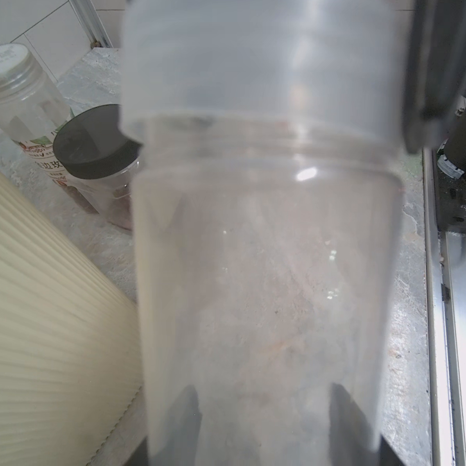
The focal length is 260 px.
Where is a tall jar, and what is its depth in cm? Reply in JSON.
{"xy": [2, 77], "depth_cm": 22.8}
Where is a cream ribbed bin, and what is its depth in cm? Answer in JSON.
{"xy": [20, 369], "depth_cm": 14.9}
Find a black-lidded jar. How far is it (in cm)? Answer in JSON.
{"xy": [99, 157], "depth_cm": 24.1}
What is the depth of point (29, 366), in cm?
15.4
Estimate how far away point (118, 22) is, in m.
0.621
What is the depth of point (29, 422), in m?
0.162
